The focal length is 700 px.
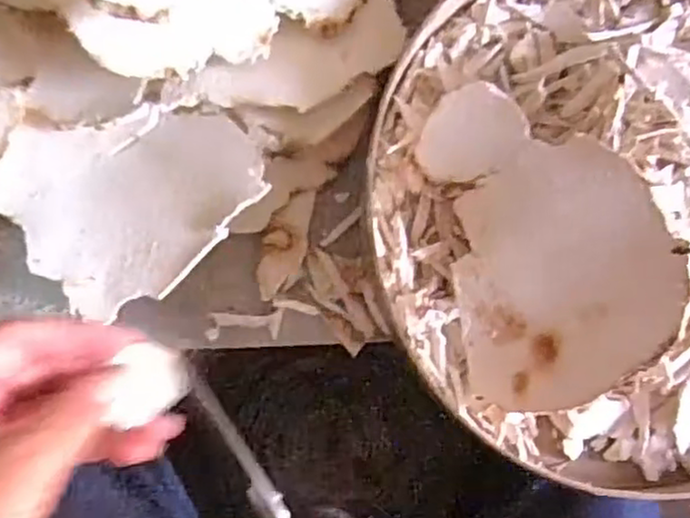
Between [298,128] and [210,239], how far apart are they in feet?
0.233

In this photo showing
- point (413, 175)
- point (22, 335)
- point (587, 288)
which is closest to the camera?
point (22, 335)

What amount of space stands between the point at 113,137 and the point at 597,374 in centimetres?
26.9

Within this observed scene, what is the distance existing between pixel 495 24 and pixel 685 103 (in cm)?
11.1

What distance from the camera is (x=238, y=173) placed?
36.8 centimetres

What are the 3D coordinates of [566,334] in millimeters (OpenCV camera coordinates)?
(113, 38, 340)

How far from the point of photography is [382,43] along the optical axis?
397mm

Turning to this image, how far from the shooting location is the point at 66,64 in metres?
0.394

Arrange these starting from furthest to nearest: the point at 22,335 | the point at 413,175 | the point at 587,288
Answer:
the point at 413,175
the point at 587,288
the point at 22,335

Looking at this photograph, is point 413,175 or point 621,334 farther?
point 413,175

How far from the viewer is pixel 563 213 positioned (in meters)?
0.349

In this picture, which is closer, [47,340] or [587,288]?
[47,340]

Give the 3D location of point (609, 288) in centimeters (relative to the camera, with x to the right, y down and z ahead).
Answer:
(13.4, 1.5, 33.7)

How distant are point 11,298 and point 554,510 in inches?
12.80

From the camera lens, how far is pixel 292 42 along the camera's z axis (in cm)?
38.7

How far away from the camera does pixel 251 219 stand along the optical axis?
392 millimetres

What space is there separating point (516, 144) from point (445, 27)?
3.36 inches

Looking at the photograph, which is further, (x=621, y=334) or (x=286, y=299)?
(x=286, y=299)

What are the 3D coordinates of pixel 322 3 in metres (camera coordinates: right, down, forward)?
(-0.008, -0.130, 0.388)

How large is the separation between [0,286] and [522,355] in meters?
0.270

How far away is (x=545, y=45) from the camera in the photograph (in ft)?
1.282

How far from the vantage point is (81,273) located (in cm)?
36.3

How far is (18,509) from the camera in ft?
0.875
